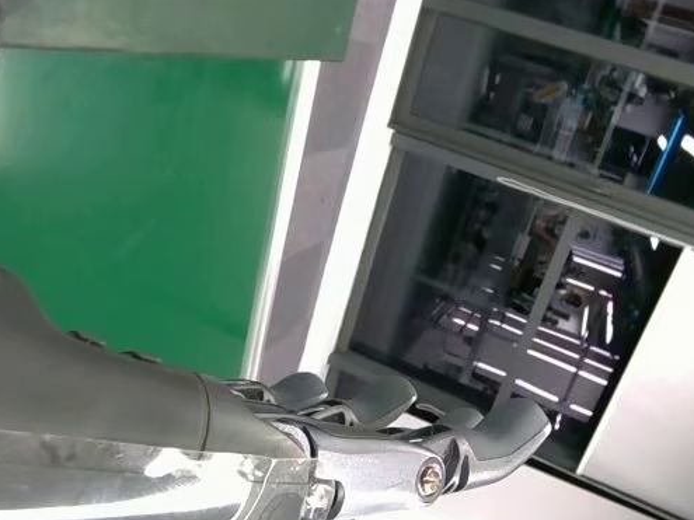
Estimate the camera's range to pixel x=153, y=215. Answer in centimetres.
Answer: ~67 centimeters
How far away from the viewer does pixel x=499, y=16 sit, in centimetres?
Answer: ~269 centimeters
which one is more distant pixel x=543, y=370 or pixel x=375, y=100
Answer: pixel x=543, y=370
